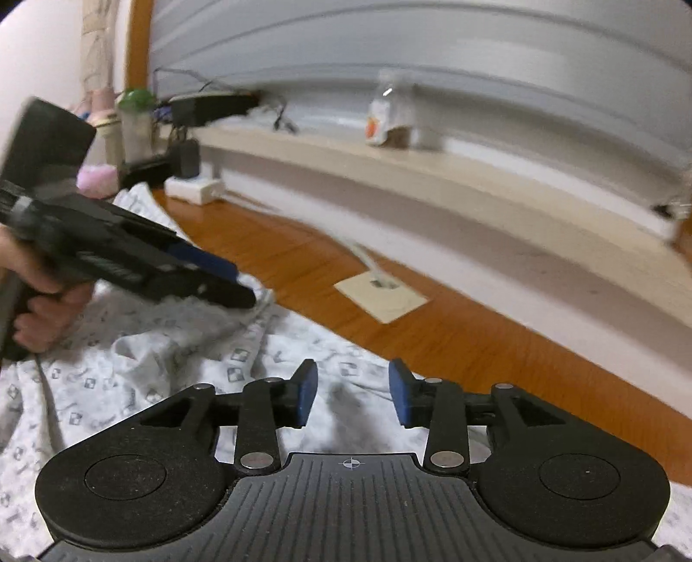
**Question:** What depth would a depth sensor at the camera report for the point at [136, 284]? Answer in mm. A rough figure will do. Tell me briefly.
**Answer:** Estimated at 130 mm.

**Question:** In this image, which is closer: the point at [526, 356] or the point at [322, 137]? Tell me briefly.
**Answer:** The point at [526, 356] is nearer the lens.

**Question:** What depth does the camera see the point at [498, 64] at? Answer in mm. A rough figure will do. Tell me briefly.
**Answer:** Estimated at 241 mm.

**Question:** what is distance of the point at [125, 65] to the camera
Answer in mm. A rough figure will do. Tell me briefly.
**Answer:** Roughly 741 mm from the viewpoint.

**Question:** What depth does the camera see the point at [628, 320] at? Answer in mm. A rough figure will do. Tell me briefly.
**Answer:** Looks like 197 mm.

**Question:** what's the real distance the point at [322, 137] to the point at [136, 284]
Answer in mm. A rough figure will do. Tell me briefly.
**Answer:** It comes to 272 mm.

**Question:** What distance is there between the point at [229, 292] and the point at [628, 320]? Answer in mm. A rough figure will do. Tell me briefly.
**Answer:** About 301 mm.

